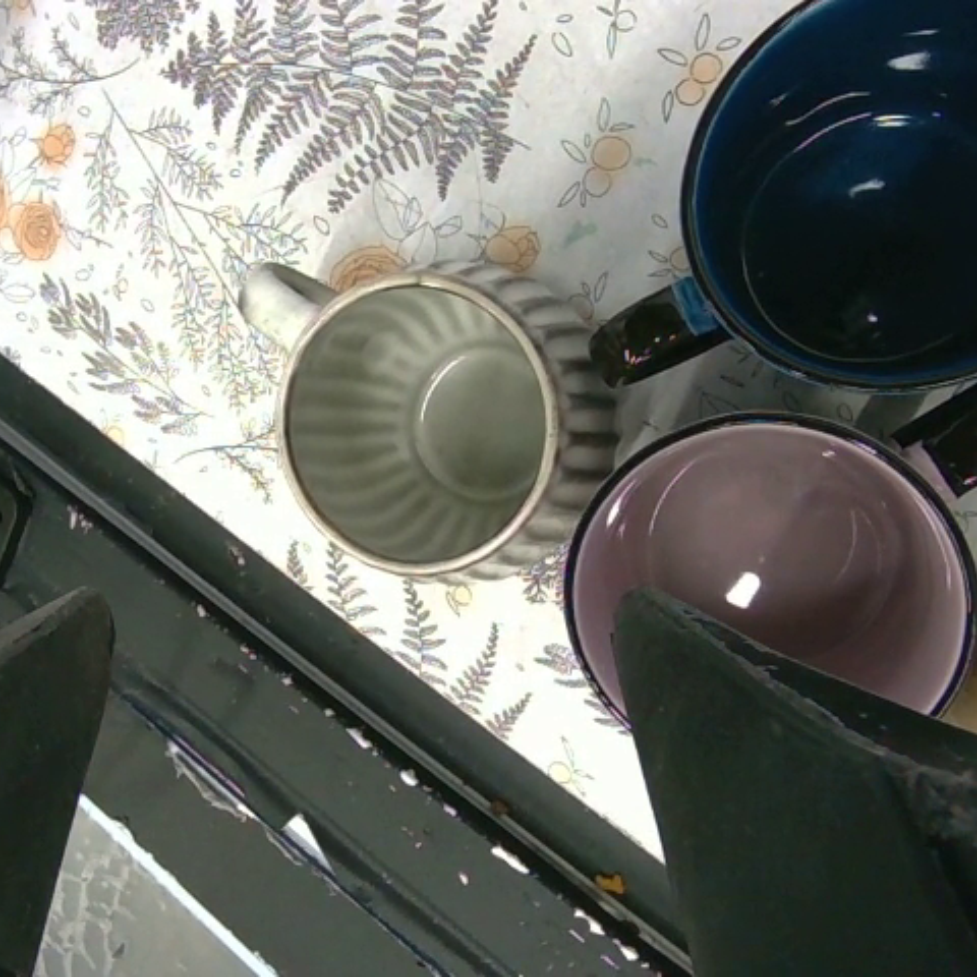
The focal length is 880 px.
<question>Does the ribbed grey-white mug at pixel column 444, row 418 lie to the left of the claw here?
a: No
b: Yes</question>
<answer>a</answer>
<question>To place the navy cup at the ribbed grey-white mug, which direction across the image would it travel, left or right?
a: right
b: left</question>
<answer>b</answer>
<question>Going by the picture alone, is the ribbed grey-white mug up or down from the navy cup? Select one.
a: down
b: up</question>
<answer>a</answer>
